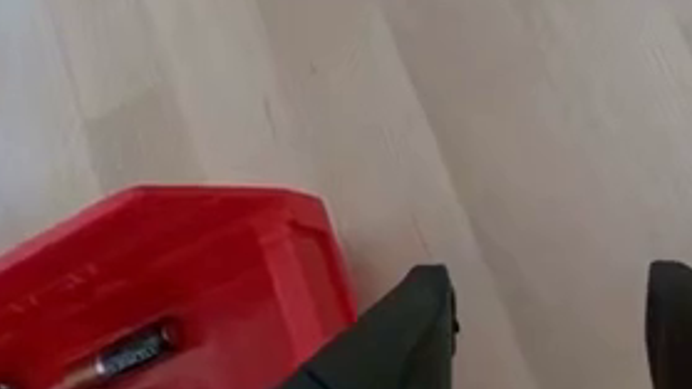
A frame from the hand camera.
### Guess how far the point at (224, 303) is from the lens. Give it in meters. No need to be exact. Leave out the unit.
0.32

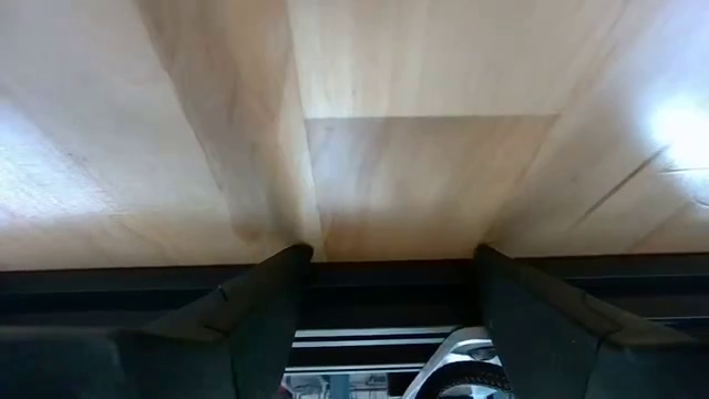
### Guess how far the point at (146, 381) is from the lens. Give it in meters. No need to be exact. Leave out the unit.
0.04

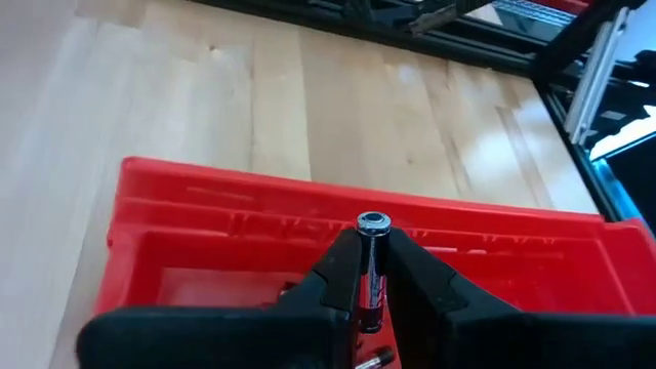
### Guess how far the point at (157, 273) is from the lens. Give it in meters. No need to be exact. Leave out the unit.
0.19

